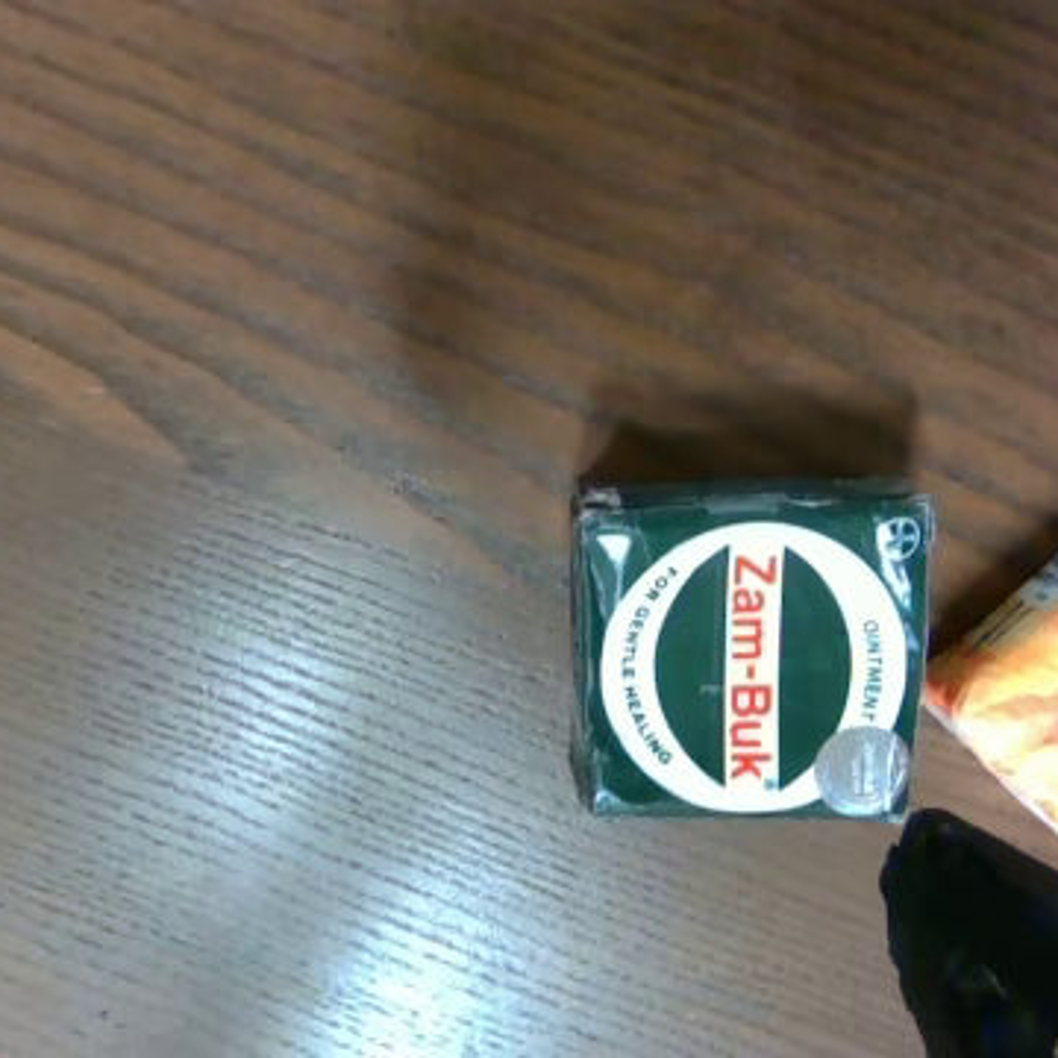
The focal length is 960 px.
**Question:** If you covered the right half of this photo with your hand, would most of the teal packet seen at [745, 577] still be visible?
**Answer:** no

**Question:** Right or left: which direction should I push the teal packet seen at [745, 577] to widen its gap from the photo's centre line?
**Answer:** right

